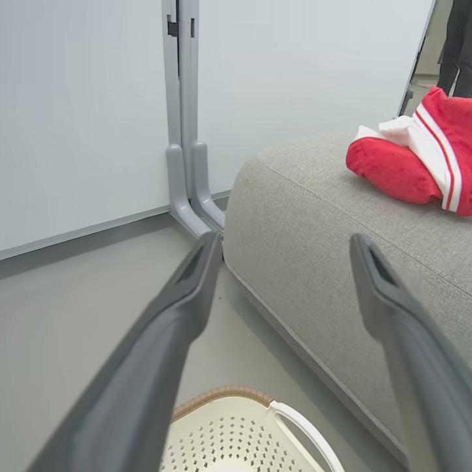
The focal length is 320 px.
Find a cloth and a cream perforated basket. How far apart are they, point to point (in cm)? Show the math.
Cloth: pixel (458, 133), depth: about 36.6 cm
Cream perforated basket: pixel (231, 436), depth: about 40.7 cm
Gap in the image plane: about 46.6 cm
Depth gap = 40.7 - 36.6 = 4.1 cm
Total distance = sqrt(gap in the image plane^2 + depth gap^2) = sqrt(46.6^2 + 4.1^2) = 46.8 cm
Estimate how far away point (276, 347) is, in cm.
60.4
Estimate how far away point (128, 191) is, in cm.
73.2
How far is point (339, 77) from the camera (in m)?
1.033
